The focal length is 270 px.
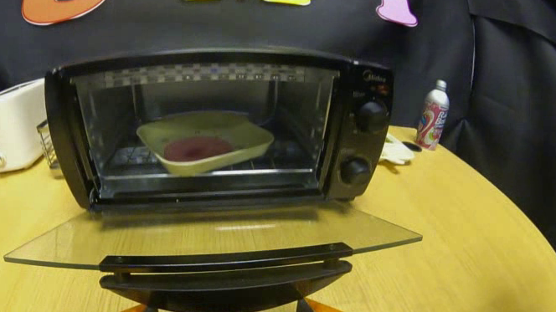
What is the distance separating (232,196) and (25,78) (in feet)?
2.05

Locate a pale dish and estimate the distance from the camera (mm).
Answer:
(206, 143), 292 mm

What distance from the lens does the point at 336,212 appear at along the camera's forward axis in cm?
29.5

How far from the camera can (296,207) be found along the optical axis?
294 millimetres

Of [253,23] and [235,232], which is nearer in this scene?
[235,232]

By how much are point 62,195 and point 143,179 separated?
0.15 m

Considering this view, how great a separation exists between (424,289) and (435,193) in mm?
210

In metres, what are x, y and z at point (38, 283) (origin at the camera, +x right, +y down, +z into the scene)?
(-0.212, 0.122, 0.139)

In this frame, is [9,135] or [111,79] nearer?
[111,79]

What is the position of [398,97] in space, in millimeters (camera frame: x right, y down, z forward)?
(368, -212, 741)

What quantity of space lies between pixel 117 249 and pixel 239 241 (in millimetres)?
119

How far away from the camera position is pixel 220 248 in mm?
225

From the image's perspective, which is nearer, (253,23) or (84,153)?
(84,153)

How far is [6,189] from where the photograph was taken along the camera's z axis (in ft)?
0.80

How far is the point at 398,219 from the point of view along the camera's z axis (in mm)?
295

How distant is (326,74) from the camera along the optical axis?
0.22 m

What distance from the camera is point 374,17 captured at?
0.62m

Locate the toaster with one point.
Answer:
[7, 125]

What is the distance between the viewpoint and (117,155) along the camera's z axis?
265 mm
